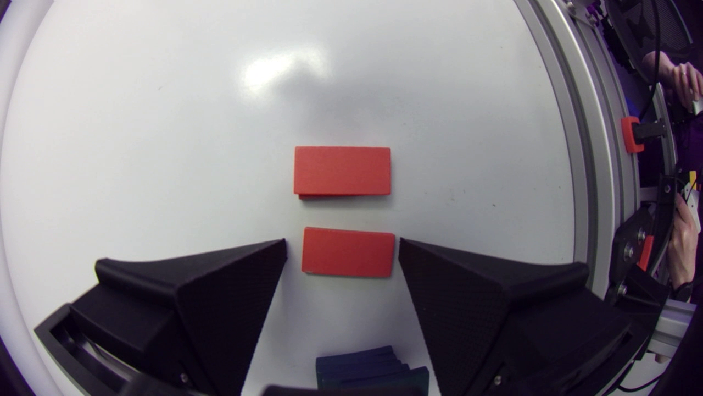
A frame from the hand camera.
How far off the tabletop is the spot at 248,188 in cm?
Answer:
0.0 cm
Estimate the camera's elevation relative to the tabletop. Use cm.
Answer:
11.7 cm
